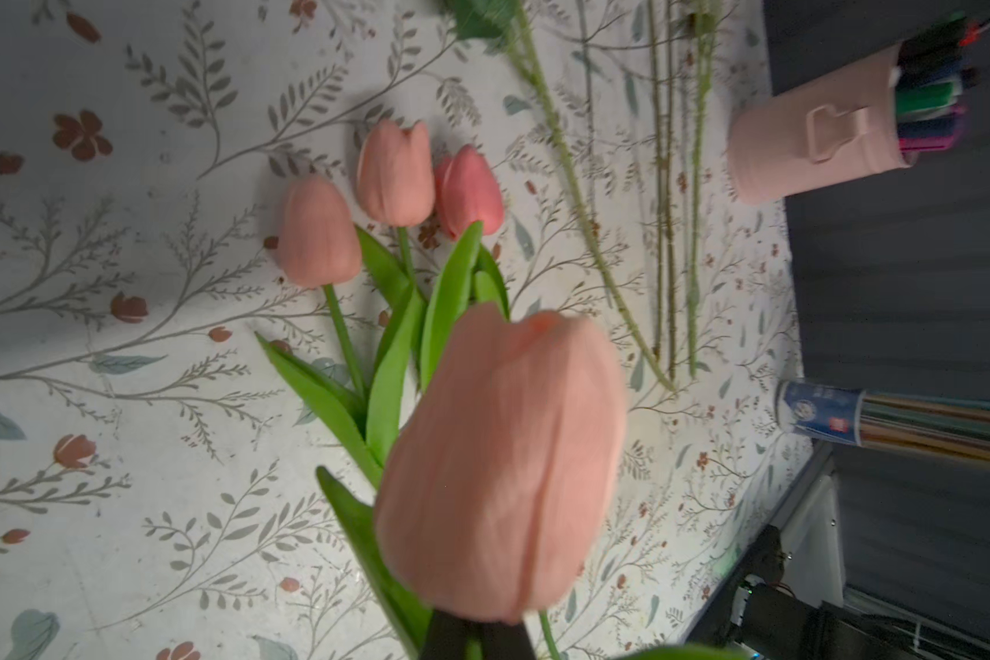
Looking at the salmon tulip at (x=394, y=164), how wide is it?
3.3 cm
